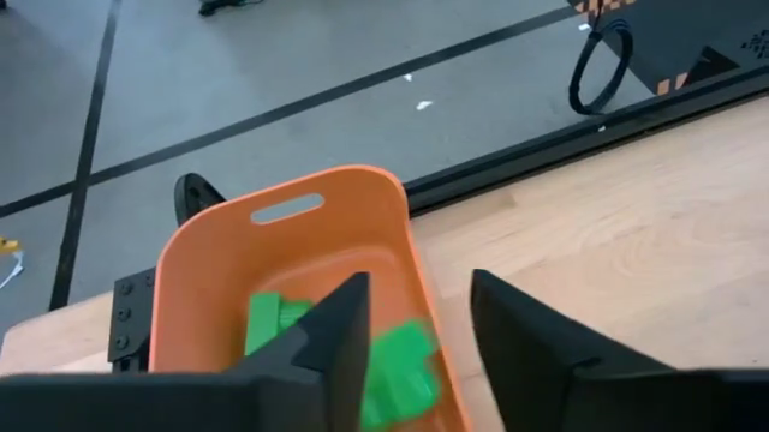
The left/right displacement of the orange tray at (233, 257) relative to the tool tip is 11.0 centimeters left.
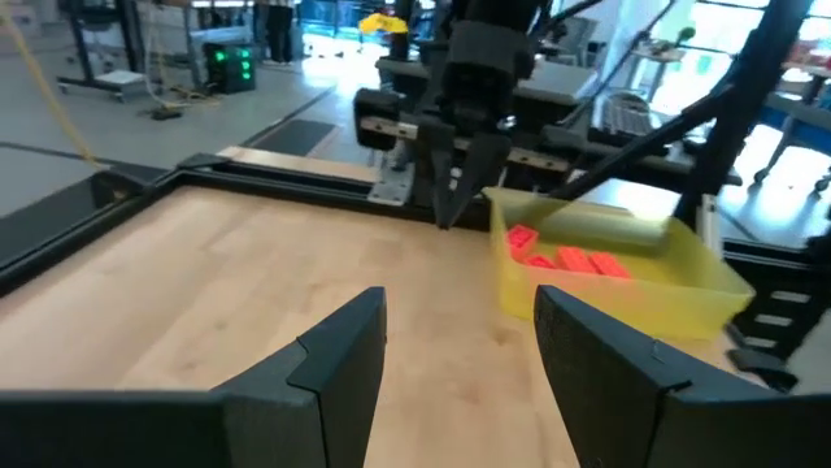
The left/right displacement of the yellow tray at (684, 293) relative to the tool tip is 25.2 centimeters right.
